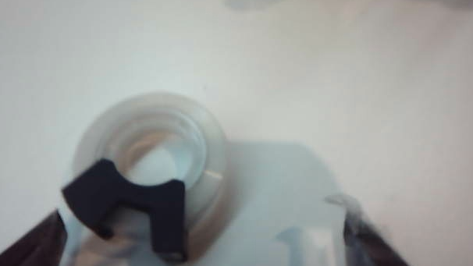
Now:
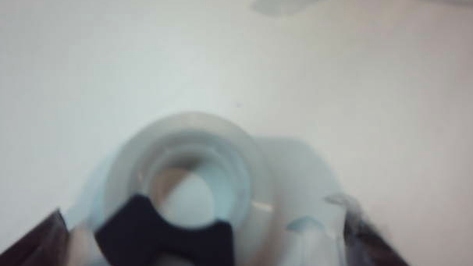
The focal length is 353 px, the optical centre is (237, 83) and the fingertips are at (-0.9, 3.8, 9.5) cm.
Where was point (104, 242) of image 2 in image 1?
[71, 198]
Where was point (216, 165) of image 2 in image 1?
[180, 138]
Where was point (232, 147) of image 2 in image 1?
[192, 122]
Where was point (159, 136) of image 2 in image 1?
[127, 111]
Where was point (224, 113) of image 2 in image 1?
[190, 94]
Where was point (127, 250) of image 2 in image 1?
[91, 203]
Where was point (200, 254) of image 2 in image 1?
[155, 207]
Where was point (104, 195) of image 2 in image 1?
[73, 161]
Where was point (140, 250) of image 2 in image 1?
[102, 204]
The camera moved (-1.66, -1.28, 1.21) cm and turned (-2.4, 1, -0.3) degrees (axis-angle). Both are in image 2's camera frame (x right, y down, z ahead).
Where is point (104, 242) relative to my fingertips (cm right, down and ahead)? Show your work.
Match in image 1: (71, 198)
Lens distortion: small
With the camera's turn undone = (71, 198) rotated by (2.4, -1, 0.3) degrees = (65, 182)
Shift in y = 182 - 242 = -60 px
Pixels from centre = 182 - 83 = 99 px
Depth = (focal length × move down - pixels from centre × move ahead) / shift = (353 × (-1.28) - 99 × 1.21) / (-60) = (-451.84 - 119.79) / (-60) = -571.63 / (-60) = 9.5 cm
Right of the camera = (x - centre x) × depth / focal length = (104 - 237) × 9.5 / 353 = -3.6 cm
Down from the camera = (y - centre y) × depth / focal length = (242 - 83) × 9.5 / 353 = 4.3 cm
From the fingertips = (right, down, depth) - fingertips = (-3.6, 4.3, 9.5) - (-0.9, 3.8, 9.5) = (-2.7, 0.5, 0.0) cm
Between the fingers? maybe
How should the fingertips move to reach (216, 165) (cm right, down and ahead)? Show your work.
Match in image 1: (180, 138)
Lens distortion: small
With the camera's turn undone = (180, 138) rotated by (2.4, -1, 0.3) degrees = (174, 123)
Shift in x = 174 - 216 = -42 px
Pixels from centre = 174 - 237 = -63 px
Depth = (focal length × move right - pixels from centre × move ahead) / shift = (353 × (-1.66) - (-63) × 1.21) / (-42) = (-585.98 - (-76.23)) / (-42) = -509.75 / (-42) = 12.1 cm
Right of the camera = (x - centre x) × depth / focal length = (216 - 237) × 12.1 / 353 = -0.7 cm
Down from the camera = (y - centre y) × depth / focal length = (165 - 83) × 12.1 / 353 = 2.8 cm
From the fingertips = (right, down, depth) - fingertips = (-0.7, 2.8, 12.1) - (-0.9, 3.8, 9.5) = (0.2, -1.0, 2.6) cm
Between the fingers? no
